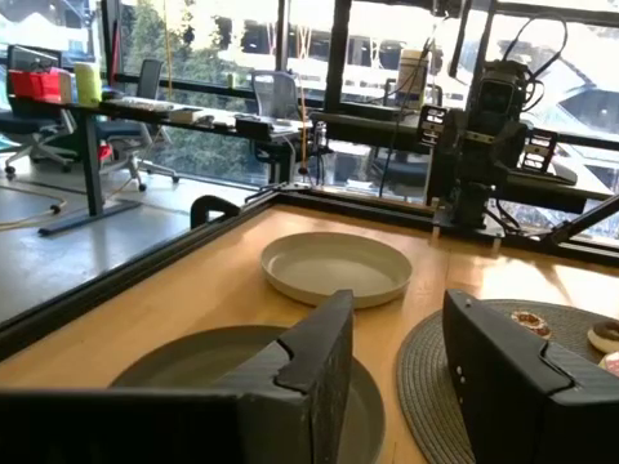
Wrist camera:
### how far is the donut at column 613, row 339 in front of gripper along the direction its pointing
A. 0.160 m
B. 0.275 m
B

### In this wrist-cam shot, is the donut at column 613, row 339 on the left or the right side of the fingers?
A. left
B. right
B

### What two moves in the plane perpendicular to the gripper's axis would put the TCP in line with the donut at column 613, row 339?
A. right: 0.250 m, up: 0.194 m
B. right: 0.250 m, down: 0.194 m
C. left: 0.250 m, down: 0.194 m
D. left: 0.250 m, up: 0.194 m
B

